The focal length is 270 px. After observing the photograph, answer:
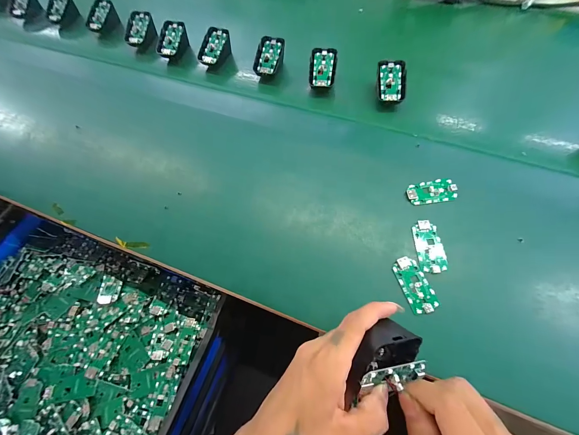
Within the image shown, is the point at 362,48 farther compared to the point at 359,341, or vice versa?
the point at 362,48

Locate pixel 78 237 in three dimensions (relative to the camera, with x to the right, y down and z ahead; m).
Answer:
(-0.383, 0.037, 0.487)

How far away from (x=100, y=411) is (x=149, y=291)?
162 millimetres

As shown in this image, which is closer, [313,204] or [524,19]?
[313,204]

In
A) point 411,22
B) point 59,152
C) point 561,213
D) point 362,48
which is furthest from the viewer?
point 362,48

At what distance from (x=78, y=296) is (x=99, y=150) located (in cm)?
23.5

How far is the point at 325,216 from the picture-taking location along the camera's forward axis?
358mm

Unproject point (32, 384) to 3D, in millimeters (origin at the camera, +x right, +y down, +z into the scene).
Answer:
(-354, 229, 370)

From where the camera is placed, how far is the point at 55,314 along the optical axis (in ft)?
1.352

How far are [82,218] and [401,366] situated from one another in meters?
0.432

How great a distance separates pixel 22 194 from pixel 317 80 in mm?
487

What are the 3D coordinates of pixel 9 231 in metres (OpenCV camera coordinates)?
(-0.503, 0.025, 0.483)

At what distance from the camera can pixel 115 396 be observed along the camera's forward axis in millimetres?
373

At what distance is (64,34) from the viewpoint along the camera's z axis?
2.018 ft

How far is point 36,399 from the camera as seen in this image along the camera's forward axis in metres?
0.365

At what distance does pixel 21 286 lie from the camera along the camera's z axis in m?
0.449

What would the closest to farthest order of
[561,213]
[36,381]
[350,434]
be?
[350,434] < [561,213] < [36,381]

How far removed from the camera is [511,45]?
60.4 centimetres

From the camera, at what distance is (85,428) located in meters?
0.355

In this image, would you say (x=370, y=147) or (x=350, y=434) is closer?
(x=350, y=434)

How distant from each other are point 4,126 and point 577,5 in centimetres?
110.8

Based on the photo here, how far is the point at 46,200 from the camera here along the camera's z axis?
396 mm

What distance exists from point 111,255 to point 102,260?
0.015 metres
